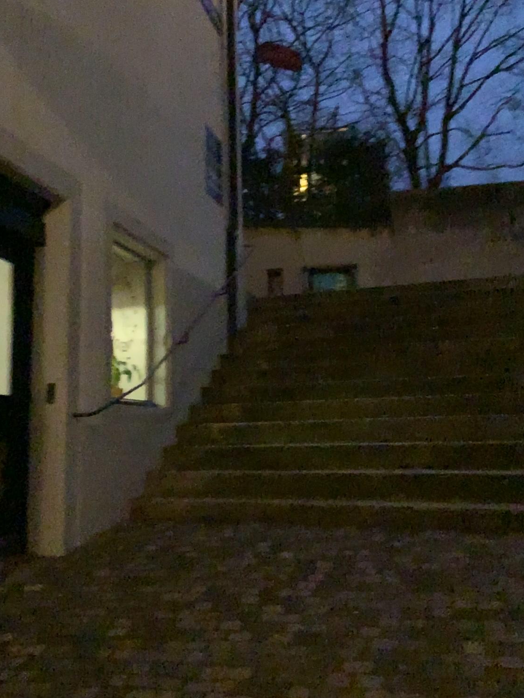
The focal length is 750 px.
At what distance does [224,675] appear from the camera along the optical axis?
267 cm

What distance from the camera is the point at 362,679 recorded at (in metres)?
2.57

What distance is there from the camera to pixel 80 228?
4612 millimetres

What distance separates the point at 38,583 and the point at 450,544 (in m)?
2.12

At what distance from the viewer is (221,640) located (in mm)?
2962

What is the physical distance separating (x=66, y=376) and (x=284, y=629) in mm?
2146

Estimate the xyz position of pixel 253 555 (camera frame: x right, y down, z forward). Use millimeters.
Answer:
(-48, 1097, 4014)

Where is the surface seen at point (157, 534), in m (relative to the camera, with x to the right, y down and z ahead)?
(-0.63, 1.13, 4.59)

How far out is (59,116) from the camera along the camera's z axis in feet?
14.4

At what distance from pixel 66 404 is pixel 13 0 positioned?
2.26 m

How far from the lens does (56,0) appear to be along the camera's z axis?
444cm

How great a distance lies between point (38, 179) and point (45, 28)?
2.90ft

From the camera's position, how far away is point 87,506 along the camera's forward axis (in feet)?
15.0

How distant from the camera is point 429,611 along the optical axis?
10.2 ft

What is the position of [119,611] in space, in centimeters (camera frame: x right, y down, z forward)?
(-63, 116, 334)

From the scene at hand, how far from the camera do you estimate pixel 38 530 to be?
169 inches
